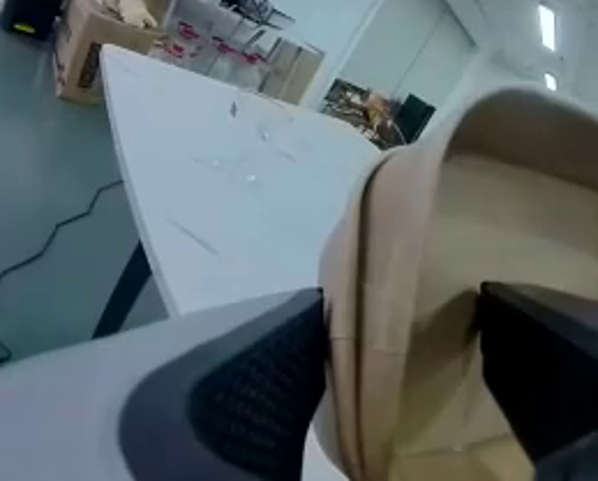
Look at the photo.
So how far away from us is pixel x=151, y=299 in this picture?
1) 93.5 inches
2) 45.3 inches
2) 45.3 inches
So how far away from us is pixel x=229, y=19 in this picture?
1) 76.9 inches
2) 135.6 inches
1) 76.9 inches
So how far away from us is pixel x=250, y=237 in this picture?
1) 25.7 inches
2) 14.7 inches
2) 14.7 inches
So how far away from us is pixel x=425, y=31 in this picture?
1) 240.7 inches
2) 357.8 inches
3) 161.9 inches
3) 161.9 inches
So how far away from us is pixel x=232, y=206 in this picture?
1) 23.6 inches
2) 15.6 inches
2) 15.6 inches
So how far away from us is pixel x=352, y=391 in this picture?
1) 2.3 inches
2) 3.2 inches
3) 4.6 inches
3) 4.6 inches
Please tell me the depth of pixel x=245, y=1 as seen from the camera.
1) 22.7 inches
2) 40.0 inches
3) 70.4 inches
3) 70.4 inches
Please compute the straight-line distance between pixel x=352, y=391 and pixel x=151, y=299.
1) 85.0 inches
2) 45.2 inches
2) 45.2 inches
